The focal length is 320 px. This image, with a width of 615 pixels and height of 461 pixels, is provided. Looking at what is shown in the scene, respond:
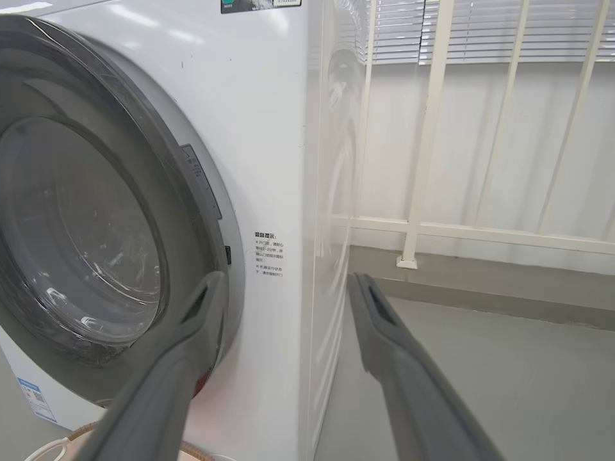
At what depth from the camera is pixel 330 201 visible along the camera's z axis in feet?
1.236

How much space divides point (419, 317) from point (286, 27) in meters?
0.974

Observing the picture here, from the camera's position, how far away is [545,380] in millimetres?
791

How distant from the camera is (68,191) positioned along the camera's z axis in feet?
1.333

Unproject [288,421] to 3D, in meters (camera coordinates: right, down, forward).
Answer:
(-0.024, 0.233, 0.377)

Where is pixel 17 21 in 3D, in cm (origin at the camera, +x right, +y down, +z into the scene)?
(-25.6, -18.7, 23.9)

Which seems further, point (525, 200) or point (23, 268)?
point (525, 200)

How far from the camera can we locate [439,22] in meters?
0.912

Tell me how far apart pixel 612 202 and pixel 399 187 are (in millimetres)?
636

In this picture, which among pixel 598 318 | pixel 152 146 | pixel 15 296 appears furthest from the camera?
pixel 598 318

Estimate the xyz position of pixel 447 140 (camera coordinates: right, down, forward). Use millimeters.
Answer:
(452, -294, 1068)

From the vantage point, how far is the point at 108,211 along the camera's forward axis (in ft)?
1.289

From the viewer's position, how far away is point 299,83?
0.247 meters

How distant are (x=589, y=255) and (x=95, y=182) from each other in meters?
1.462

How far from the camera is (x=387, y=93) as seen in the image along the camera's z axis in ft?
3.408

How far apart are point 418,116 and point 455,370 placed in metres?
0.752

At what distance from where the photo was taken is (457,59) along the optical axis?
3.169 ft

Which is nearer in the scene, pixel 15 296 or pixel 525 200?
pixel 15 296

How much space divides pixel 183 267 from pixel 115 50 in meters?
0.213

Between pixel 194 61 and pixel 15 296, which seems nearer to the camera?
pixel 194 61

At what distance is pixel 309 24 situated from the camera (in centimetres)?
23.4

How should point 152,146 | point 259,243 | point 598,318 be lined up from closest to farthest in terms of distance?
point 152,146 → point 259,243 → point 598,318

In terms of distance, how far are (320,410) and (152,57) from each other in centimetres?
57.7
